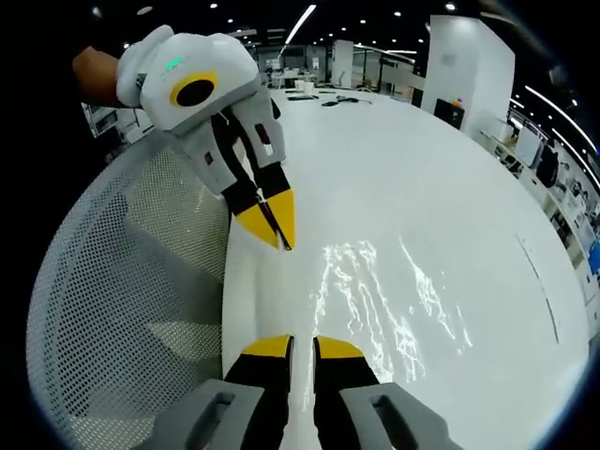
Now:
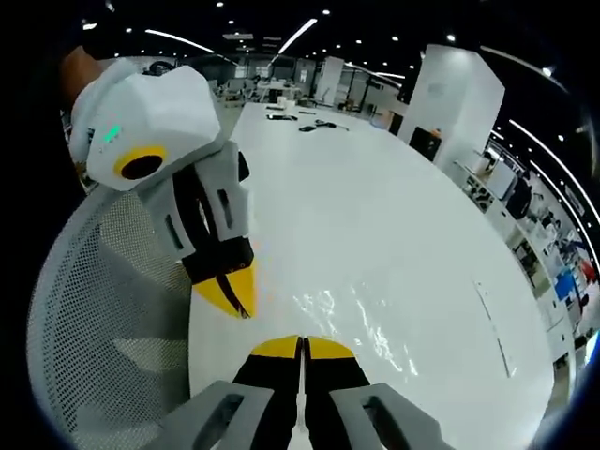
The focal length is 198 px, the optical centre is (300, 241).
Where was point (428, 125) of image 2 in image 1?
[449, 96]
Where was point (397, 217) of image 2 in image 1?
[430, 176]
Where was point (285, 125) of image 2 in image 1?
[307, 103]
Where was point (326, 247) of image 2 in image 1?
[363, 201]
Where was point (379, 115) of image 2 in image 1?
[398, 93]
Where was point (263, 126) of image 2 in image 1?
[285, 106]
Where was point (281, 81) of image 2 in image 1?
[295, 70]
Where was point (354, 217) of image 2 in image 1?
[388, 175]
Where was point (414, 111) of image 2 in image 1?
[432, 83]
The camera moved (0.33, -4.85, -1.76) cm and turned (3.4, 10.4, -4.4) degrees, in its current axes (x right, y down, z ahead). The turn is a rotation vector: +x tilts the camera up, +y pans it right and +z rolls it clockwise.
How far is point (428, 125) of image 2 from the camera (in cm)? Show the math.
Same point in image 1: (449, 96)
Lens distortion: too large to triangulate
Depth ≈ 183.0 cm
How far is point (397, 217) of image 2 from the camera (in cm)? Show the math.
Same point in image 1: (430, 176)
Lens distortion: too large to triangulate
Depth ≈ 44.4 cm
